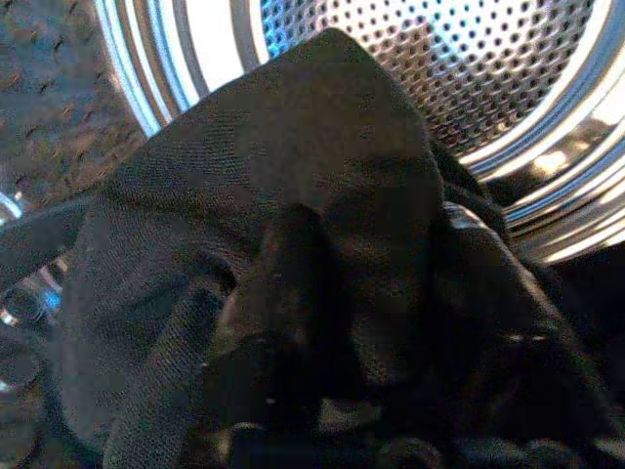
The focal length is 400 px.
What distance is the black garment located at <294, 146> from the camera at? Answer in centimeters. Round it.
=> 9
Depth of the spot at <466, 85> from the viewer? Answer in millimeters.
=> 399
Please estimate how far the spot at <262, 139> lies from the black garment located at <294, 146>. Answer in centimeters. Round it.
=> 1
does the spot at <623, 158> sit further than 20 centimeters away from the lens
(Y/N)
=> Y.
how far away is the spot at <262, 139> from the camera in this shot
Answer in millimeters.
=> 95
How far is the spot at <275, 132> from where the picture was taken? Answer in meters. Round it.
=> 0.09
